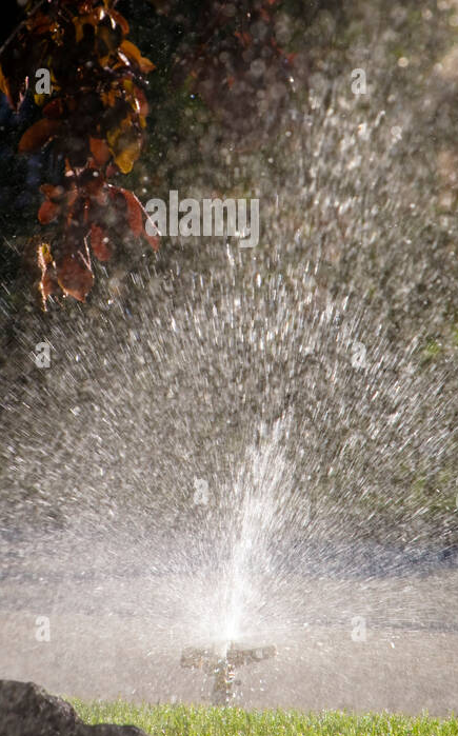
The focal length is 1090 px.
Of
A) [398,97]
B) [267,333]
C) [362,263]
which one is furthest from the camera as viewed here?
[267,333]

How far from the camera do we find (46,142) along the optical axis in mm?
4488

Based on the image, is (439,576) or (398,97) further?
(439,576)

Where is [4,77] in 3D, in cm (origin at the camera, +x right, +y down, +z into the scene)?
(-85, -110, 402)

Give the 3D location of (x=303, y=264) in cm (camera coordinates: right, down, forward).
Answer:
(72, -100, 1043)

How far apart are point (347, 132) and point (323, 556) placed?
480cm

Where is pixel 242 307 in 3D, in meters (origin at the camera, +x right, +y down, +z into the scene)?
(0.14, -0.64, 11.48)

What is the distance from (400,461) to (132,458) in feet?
10.6

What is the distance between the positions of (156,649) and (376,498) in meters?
4.49

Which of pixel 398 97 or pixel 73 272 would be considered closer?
pixel 73 272

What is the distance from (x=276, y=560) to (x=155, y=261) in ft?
12.2

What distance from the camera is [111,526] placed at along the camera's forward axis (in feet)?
45.3

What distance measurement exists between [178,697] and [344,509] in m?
5.49

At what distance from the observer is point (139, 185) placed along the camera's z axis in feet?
28.9

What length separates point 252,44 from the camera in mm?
4728

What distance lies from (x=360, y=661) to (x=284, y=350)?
4.86 metres

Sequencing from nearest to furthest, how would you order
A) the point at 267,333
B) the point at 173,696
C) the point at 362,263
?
the point at 173,696
the point at 362,263
the point at 267,333

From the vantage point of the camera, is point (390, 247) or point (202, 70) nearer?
point (202, 70)

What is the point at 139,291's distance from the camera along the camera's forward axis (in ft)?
33.6

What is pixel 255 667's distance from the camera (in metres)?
7.91

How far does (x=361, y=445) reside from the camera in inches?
512

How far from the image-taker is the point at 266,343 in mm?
12565

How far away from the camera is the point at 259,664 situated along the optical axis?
26.2ft
